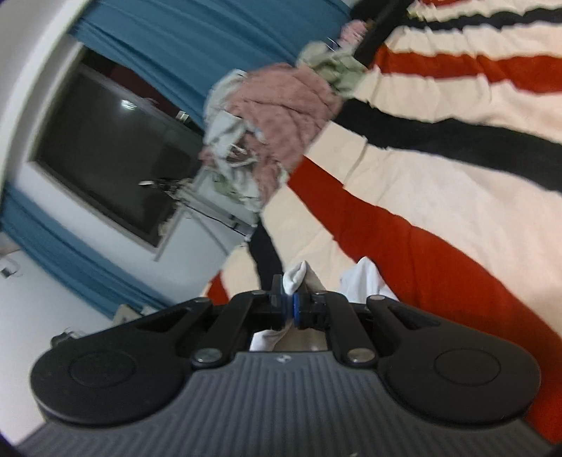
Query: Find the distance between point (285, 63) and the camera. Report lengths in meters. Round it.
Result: roughly 1.42 meters
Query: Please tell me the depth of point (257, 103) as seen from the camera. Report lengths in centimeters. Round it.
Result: roughly 111 centimeters
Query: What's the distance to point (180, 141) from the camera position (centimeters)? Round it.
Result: roughly 171 centimeters
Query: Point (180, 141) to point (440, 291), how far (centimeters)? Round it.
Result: roughly 186 centimeters
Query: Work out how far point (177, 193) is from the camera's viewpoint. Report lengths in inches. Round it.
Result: roughly 55 inches
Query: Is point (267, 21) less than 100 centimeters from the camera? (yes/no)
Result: no
